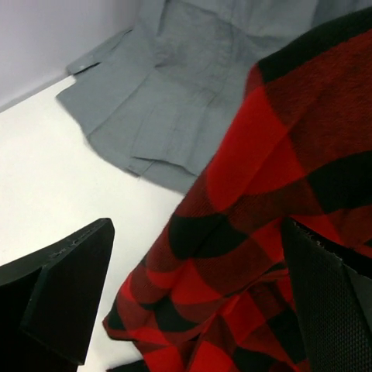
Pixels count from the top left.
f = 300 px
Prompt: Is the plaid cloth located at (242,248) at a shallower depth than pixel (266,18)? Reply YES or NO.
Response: YES

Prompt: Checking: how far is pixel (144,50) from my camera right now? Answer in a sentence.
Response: The camera is separated from pixel (144,50) by 561 millimetres.

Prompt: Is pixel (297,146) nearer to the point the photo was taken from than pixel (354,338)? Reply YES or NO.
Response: NO

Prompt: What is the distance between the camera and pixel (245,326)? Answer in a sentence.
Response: Along the camera's viewing axis, pixel (245,326) is 287 millimetres out.

